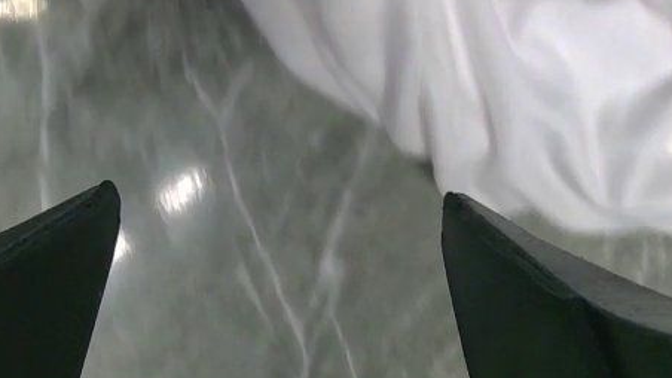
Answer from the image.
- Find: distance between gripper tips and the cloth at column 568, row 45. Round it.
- 0.15 m
